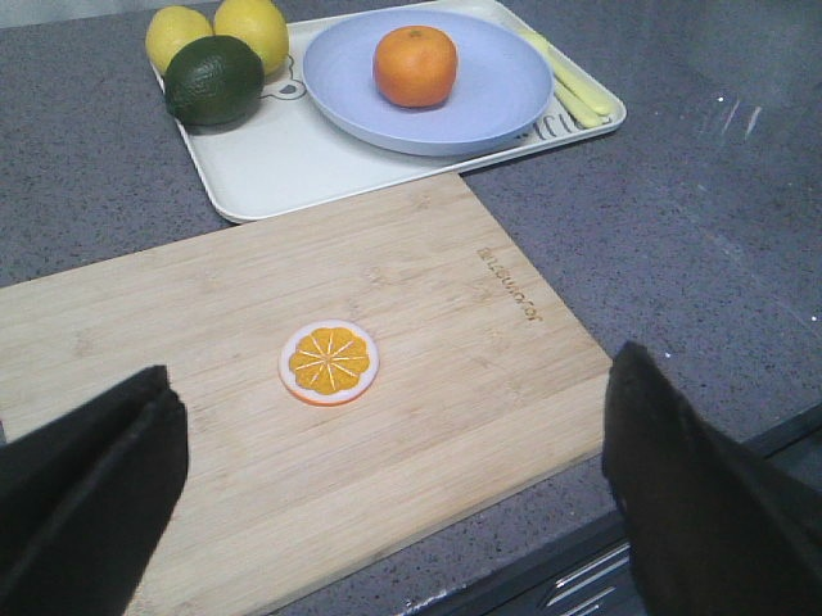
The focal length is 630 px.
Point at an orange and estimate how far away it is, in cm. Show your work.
Pixel: (415, 57)
Endpoints: (373, 66), (456, 66)
Apparent size = 456 - 373 = 83 px
Physical size ≈ 7.2 cm
Depth = focal length × physical size / apparent size = 630 × 7.2 / 83 = 54.7 cm
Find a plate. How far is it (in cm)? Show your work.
Pixel: (504, 89)
Endpoints: (304, 73), (551, 91)
Apparent size = √((551 - 304)² + (91 - 73)²) = 248 px
Physical size ≈ 21.9 cm
Depth = focal length × physical size / apparent size = 630 × 21.9 / 248 = 55.6 cm
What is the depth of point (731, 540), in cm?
7.3
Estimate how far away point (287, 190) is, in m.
0.483
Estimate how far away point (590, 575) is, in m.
0.375
